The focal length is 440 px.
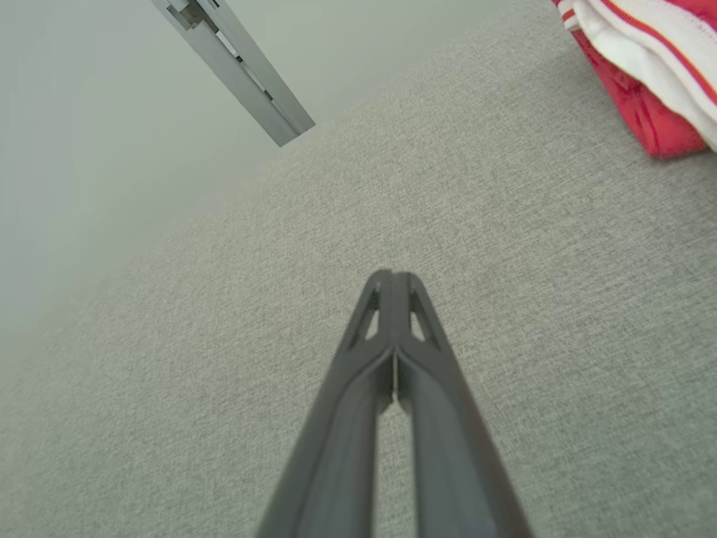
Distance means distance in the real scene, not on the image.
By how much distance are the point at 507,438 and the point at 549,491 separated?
0.020m

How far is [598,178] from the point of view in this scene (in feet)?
0.603

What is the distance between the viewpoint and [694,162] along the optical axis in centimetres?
16.5

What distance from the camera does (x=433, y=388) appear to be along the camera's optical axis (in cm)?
7.2

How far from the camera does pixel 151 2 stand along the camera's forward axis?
0.584m

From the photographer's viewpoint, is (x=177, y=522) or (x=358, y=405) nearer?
(x=358, y=405)

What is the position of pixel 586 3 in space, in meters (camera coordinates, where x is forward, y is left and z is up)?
(0.188, -0.104, 0.122)

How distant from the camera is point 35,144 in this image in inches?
27.41

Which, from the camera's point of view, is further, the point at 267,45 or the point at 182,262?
the point at 267,45

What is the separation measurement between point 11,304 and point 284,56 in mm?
760

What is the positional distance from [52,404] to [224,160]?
488 mm

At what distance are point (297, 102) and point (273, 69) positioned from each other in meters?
0.061

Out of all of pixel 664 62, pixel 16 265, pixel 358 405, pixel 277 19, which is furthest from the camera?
pixel 16 265

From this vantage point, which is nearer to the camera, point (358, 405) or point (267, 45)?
point (358, 405)

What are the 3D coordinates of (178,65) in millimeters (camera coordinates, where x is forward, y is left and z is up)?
(640, 267, 302)

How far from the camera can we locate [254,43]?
2.076 ft

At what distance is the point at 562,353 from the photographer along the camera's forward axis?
152 mm

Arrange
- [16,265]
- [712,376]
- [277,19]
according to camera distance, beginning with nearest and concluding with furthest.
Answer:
[712,376] < [277,19] < [16,265]

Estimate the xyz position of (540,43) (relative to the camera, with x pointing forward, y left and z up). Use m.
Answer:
(0.273, -0.119, 0.147)

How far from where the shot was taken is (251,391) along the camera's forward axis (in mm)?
225

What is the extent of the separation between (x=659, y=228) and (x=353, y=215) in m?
0.159

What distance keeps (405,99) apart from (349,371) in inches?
11.71

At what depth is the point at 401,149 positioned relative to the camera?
0.283m
